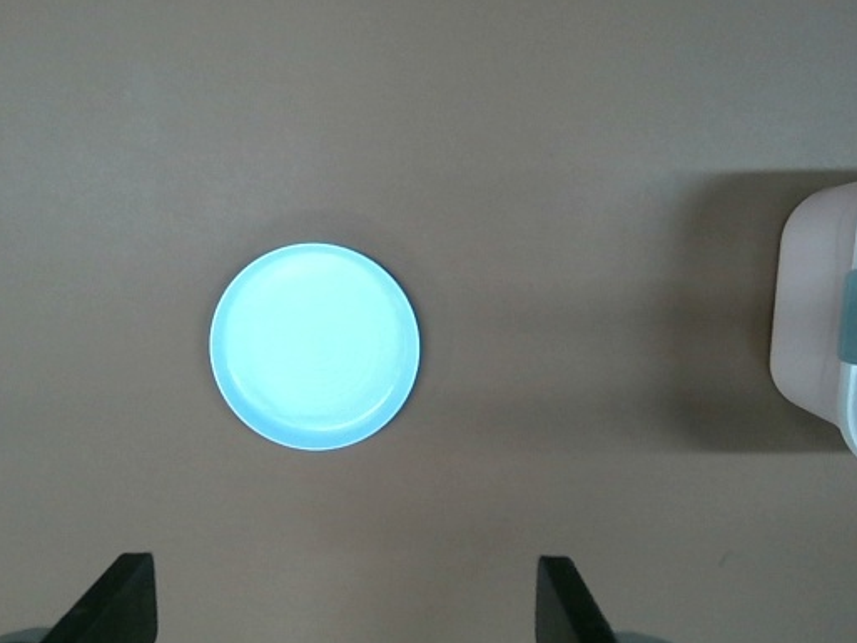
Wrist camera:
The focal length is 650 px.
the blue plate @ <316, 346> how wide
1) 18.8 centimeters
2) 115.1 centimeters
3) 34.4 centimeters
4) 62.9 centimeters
1)
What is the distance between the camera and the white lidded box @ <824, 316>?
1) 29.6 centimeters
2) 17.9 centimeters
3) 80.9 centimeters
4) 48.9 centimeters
4)
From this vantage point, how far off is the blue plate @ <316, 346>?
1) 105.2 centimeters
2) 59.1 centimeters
2)
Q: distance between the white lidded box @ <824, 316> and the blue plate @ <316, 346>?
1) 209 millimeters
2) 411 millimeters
2)
